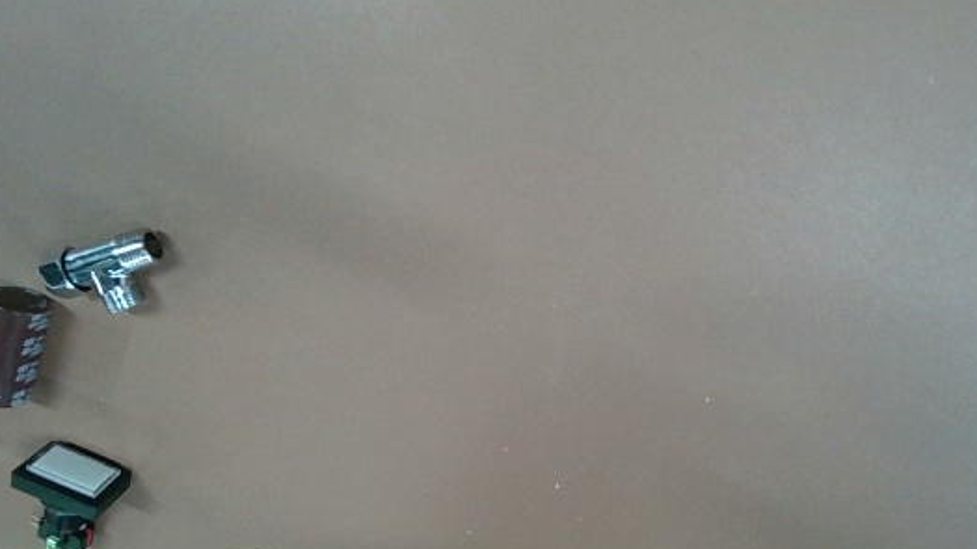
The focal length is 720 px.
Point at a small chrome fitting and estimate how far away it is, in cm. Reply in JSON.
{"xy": [103, 267], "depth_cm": 36.6}
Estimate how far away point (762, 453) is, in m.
0.393
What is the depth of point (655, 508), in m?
0.406
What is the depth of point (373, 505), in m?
0.417
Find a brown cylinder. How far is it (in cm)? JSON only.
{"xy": [15, 313], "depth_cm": 37.2}
